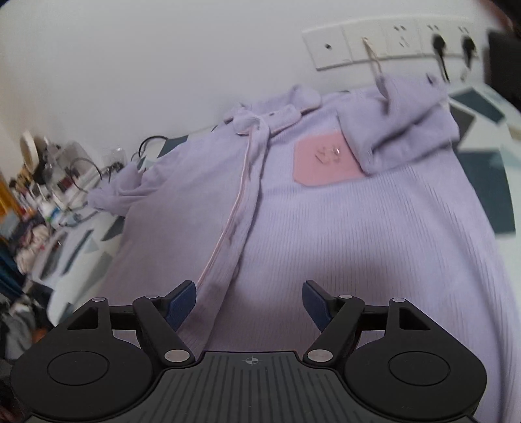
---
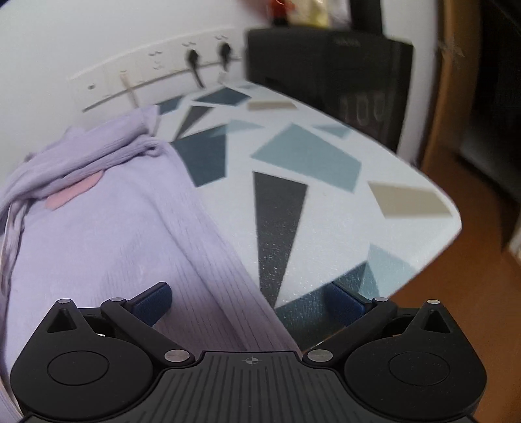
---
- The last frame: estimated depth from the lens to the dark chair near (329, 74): 13.1 in
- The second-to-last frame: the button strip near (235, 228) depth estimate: 10.3 in
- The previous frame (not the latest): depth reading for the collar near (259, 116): 17.4 in
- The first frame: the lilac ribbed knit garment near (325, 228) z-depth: 8.7 in
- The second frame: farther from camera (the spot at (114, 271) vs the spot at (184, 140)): the spot at (184, 140)
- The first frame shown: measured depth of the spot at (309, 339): 6.4 in
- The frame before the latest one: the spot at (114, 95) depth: 21.4 in
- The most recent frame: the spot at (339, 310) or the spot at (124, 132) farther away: the spot at (124, 132)
